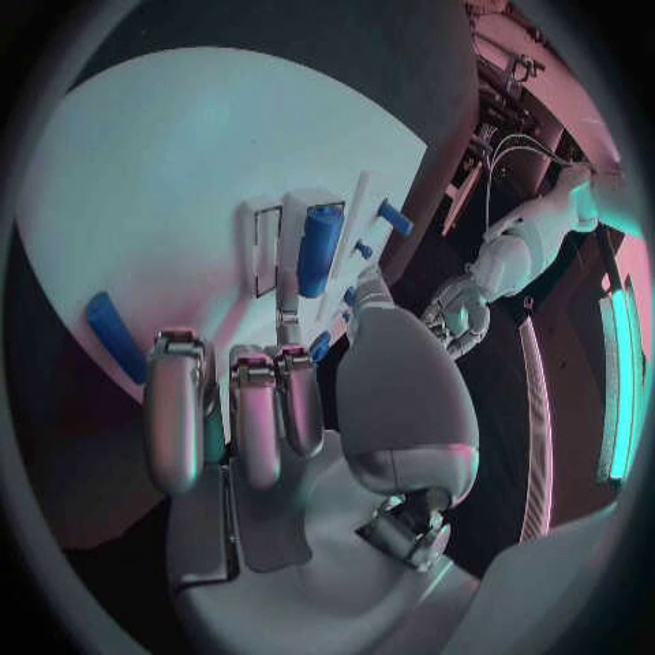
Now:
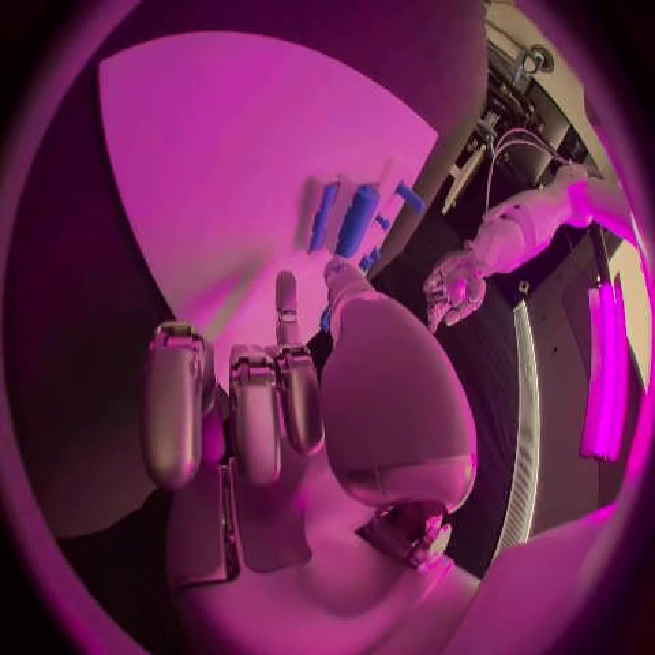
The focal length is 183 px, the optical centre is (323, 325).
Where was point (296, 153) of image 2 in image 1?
[213, 178]
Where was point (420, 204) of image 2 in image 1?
[407, 225]
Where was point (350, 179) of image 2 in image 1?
[301, 201]
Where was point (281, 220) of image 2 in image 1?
[213, 262]
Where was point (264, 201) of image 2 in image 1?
[180, 243]
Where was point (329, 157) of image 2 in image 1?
[267, 176]
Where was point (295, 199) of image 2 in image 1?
[226, 235]
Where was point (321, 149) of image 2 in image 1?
[251, 167]
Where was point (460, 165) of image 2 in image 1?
[457, 185]
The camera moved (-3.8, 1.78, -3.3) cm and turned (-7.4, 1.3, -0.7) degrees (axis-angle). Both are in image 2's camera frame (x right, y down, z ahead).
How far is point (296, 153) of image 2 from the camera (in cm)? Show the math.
In image 1: (213, 178)
Lens distortion: too large to triangulate
Depth by eye: about 9.3 cm
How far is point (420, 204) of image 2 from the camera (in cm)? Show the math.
In image 1: (407, 225)
Lens distortion: too large to triangulate
Depth by eye: about 20.5 cm
